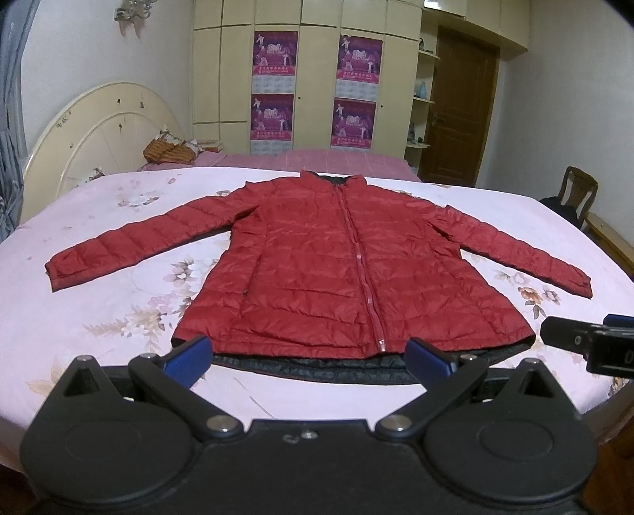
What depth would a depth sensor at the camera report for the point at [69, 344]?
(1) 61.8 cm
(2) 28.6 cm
2
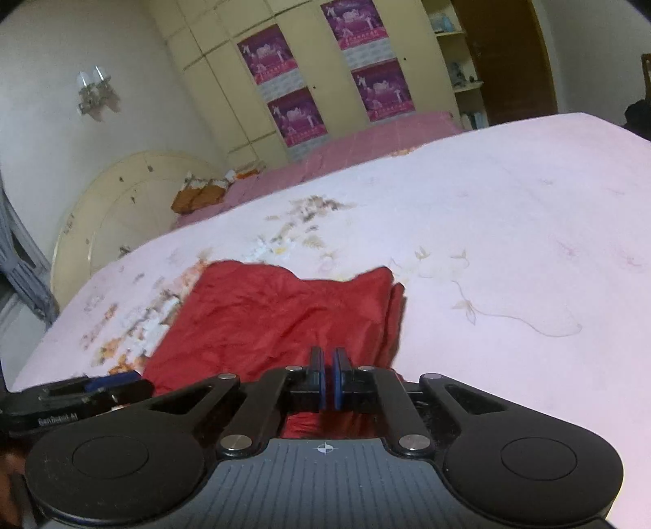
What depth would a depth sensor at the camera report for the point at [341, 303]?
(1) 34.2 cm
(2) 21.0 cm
2
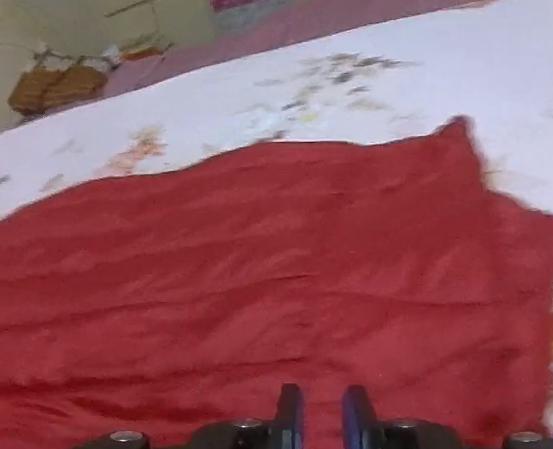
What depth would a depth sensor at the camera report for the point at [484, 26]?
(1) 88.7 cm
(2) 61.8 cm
2
